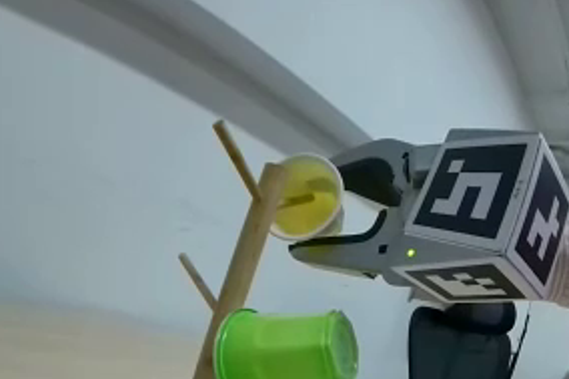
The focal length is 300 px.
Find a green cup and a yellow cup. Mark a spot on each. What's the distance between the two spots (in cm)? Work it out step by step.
Green cup: at (261, 351), depth ~ 17.4 cm
Yellow cup: at (311, 209), depth ~ 25.7 cm
Offset across the image ~ 9.7 cm
Depth offset = 25.7 - 17.4 = 8.3 cm
Distance = sqrt(offset across the image**2 + depth offset**2) = sqrt(9.7**2 + 8.3**2) = 12.8 cm
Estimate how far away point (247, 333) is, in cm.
18.5
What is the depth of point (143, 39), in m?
0.634
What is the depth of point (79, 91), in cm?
56.7
